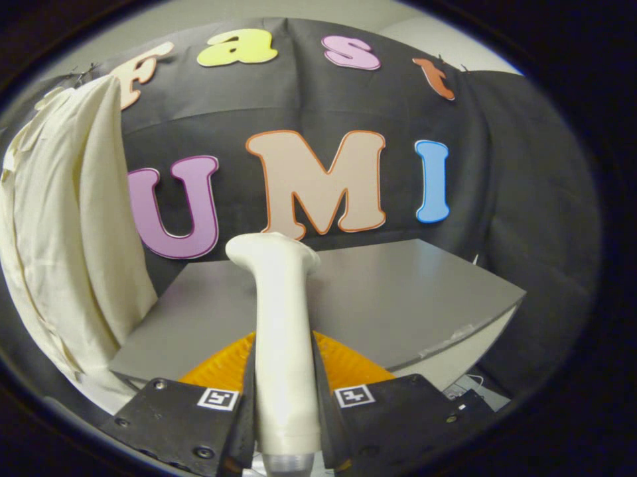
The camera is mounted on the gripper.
The surface at (192, 317) vs the surface at (227, 210): is the first one farther from the camera?
Answer: No.
From this vantage point, how far off is the surface at (429, 291)? A rough figure will do.
Answer: It's about 264 millimetres away.
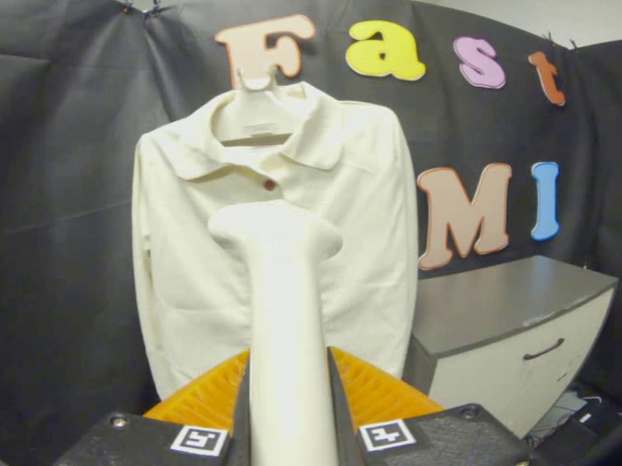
The surface at (214, 302) vs the surface at (484, 296): is the first one farther from the camera?
Answer: No.
From this vantage point, how far off is the surface at (541, 122)? A rough figure will do.
Answer: It's about 791 millimetres away.
